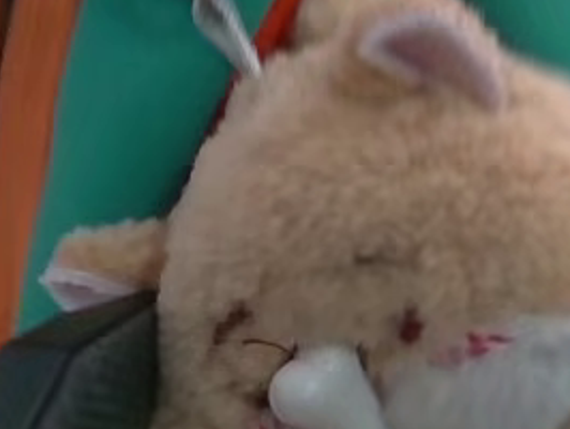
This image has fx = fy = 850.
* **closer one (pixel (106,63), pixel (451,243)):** pixel (451,243)
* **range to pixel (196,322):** 9.9 centimeters
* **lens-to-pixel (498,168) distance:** 8.5 centimeters
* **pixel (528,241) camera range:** 8.4 centimeters
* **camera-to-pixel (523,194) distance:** 8.4 centimeters
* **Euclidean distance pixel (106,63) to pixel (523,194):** 5.7 centimeters
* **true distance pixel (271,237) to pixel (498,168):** 2.5 centimeters
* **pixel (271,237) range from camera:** 9.0 centimeters
